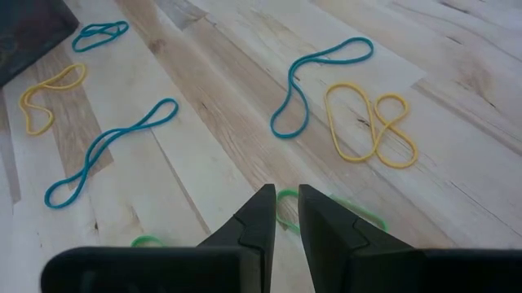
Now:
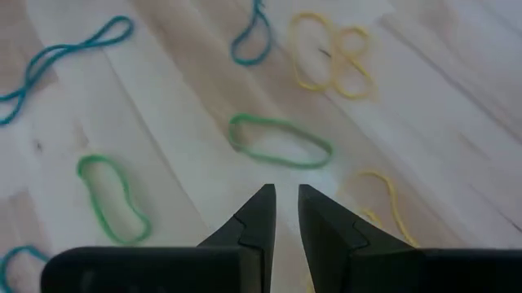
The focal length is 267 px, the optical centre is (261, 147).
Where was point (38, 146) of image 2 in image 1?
[96, 226]
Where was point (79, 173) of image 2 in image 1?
hidden
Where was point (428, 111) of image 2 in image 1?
[485, 178]
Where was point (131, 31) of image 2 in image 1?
[177, 112]
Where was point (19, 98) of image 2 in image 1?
[80, 180]
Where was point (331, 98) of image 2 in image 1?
[376, 169]
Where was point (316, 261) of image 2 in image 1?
on the gripper
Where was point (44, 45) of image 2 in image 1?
[102, 130]
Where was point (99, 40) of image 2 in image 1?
[148, 122]
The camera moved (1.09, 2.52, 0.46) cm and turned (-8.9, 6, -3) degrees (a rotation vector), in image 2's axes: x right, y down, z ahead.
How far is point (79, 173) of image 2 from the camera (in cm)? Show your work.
Match in image 1: hidden, so can't triangulate
Estimated depth ≈ 19.2 cm
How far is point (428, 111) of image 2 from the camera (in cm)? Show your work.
Match in image 1: (485, 178)
Lens distortion: small
With the camera's turn undone = (485, 178) rotated by (8.9, -6, 3) degrees = (439, 146)
Shift in y = 146 - 111 = 35 px
Pixels from centre = 146 - 147 = -1 px
Depth = (focal length * move down - pixels from centre * move ahead) / shift = (267 * 2.52 - (-1) * 0.46) / 35 = (672.84 - (-0.46)) / 35 = 673.3 / 35 = 19.2 cm
